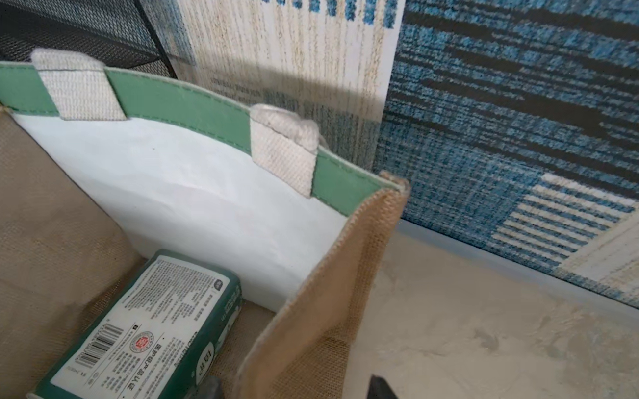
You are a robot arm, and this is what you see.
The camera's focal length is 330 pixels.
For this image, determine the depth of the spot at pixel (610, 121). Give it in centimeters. 24.2
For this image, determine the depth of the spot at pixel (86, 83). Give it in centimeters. 16.5
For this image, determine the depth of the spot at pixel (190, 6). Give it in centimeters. 31.3
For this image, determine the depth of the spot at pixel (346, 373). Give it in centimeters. 30.2
